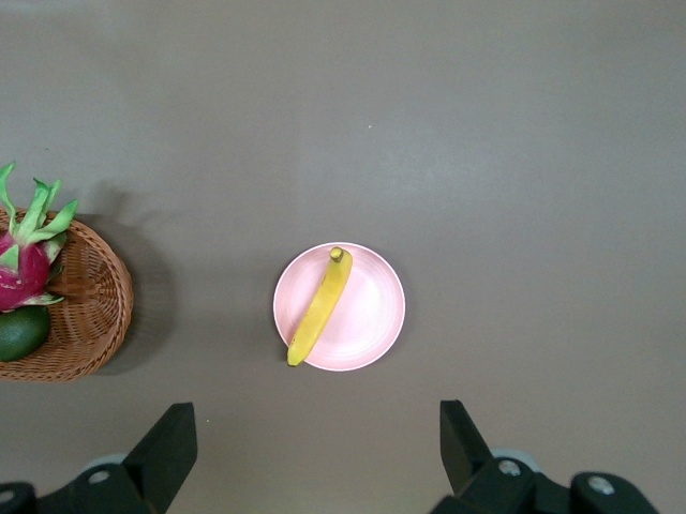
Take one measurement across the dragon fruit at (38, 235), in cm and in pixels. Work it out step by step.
Physical size ≈ 16.7 cm
Opposite edges: (38, 181), (38, 304)
Apparent size = 304 - 181 = 123 px
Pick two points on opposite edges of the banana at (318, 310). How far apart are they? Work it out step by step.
Physical size ≈ 18.8 cm
Opposite edges: (295, 365), (345, 250)
Apparent size = sqrt((345 - 295)^2 + (365 - 250)^2) = 125 px
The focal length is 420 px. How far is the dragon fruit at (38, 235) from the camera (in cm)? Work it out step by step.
Distance = focal length * physical size / apparent size = 420 * 16.7 / 123 = 57.0 cm
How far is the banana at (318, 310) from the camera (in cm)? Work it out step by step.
Distance = focal length * physical size / apparent size = 420 * 18.8 / 125 = 63.2 cm
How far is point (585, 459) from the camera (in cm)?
67.2
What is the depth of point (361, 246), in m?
0.61
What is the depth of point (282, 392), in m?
0.66
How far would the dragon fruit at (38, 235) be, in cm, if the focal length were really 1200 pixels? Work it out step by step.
Distance = focal length * physical size / apparent size = 1200 * 16.7 / 123 = 162.9 cm
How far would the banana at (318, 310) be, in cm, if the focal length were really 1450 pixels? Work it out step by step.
Distance = focal length * physical size / apparent size = 1450 * 18.8 / 125 = 218.1 cm
